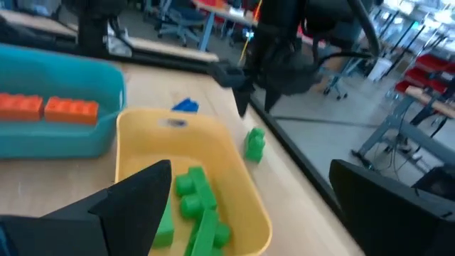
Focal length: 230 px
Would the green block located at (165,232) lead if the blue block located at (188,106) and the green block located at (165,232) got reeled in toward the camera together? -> Yes
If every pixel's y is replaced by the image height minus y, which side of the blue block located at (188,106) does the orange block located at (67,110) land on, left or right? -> Left
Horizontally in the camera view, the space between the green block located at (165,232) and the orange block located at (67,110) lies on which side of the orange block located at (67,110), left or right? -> Right
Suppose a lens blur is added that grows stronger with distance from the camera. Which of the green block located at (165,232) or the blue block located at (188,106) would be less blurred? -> The green block
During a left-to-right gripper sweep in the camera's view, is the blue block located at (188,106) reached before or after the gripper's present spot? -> Before
